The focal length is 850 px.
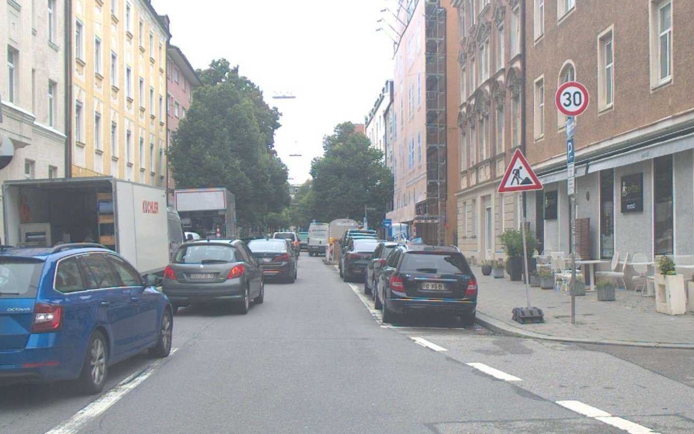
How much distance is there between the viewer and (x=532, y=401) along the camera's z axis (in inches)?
312

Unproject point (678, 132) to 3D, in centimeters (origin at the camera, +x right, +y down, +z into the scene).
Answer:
(738, -179, 1882)

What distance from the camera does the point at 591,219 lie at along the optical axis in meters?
24.8

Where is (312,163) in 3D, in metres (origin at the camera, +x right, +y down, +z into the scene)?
(-3.21, -4.70, 79.63)

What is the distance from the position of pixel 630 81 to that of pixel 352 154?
2184 inches

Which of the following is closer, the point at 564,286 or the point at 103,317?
the point at 103,317

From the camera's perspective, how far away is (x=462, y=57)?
4611 centimetres

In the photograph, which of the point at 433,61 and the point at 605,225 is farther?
the point at 433,61

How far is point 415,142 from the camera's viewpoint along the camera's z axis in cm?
5563

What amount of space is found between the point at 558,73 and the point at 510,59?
23.9ft

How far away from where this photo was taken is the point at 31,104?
3267 centimetres

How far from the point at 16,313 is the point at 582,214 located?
20.9m

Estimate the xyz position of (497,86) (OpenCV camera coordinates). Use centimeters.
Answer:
(655, -544, 3715)

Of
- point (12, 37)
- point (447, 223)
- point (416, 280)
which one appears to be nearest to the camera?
point (416, 280)

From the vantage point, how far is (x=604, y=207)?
24004 millimetres

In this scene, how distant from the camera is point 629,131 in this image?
2146 centimetres

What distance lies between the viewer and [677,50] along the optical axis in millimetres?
18942

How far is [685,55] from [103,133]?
34.5 m

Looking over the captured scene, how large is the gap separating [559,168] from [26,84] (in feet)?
64.1

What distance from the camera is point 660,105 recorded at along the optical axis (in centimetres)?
1986

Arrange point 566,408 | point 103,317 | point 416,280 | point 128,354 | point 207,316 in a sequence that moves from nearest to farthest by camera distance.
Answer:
point 566,408, point 103,317, point 128,354, point 416,280, point 207,316

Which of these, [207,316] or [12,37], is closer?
[207,316]

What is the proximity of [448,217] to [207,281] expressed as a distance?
1383 inches
